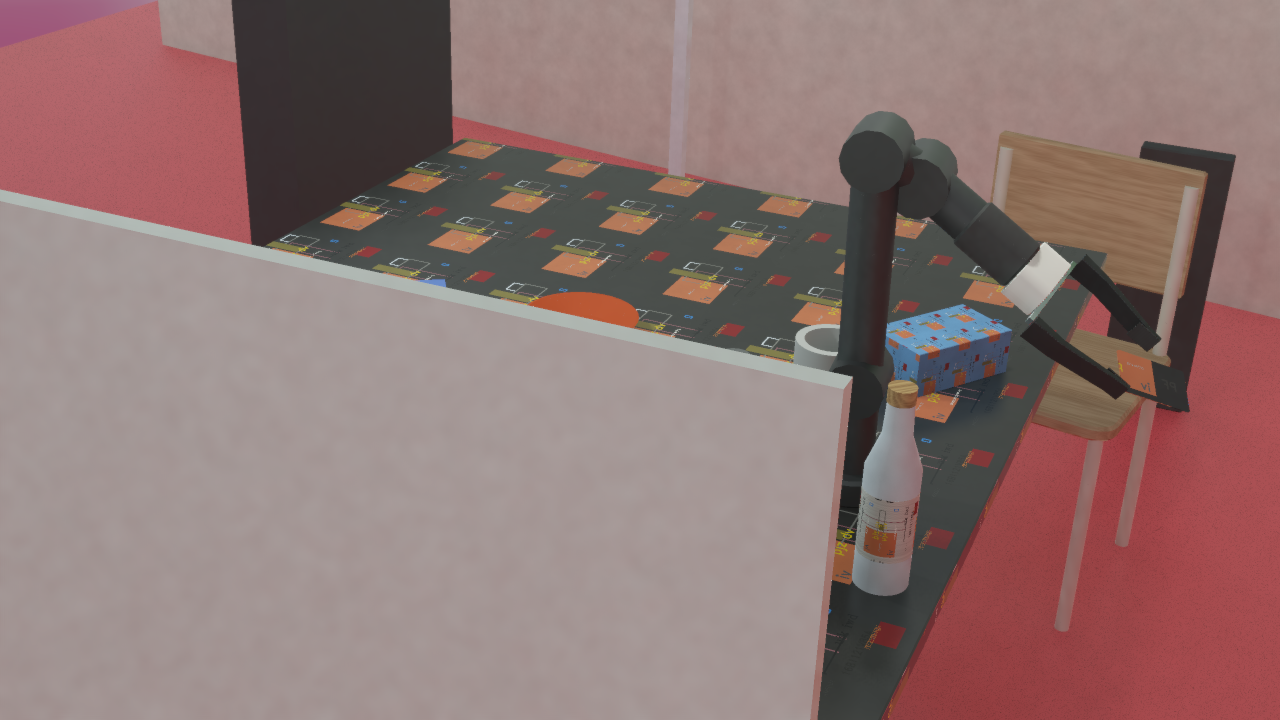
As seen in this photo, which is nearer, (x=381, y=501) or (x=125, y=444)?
(x=381, y=501)

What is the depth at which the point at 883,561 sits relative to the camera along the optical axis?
161.9cm

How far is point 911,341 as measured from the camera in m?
2.054

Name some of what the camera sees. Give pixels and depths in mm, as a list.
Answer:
- bottle (889, 499): 1586 mm
- box (947, 348): 2042 mm

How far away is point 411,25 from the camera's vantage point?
358.9 cm

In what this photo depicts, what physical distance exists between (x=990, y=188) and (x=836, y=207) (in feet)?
7.646

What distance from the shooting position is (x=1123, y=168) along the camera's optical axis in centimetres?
310.1

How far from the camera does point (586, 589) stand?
1.158 metres

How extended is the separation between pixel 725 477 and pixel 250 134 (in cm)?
247.1

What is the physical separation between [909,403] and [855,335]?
0.180 metres

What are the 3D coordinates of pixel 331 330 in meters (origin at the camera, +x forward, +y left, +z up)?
(1.162, 0.229, 0.022)

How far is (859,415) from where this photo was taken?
174.4 cm

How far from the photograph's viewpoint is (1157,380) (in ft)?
5.446

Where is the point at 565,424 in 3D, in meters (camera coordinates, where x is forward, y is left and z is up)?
(1.106, 0.053, -0.046)

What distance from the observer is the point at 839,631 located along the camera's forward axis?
1.578 m

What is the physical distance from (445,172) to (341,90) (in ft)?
2.373

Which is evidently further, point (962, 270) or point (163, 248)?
point (962, 270)

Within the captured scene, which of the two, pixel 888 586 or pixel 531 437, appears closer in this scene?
pixel 531 437
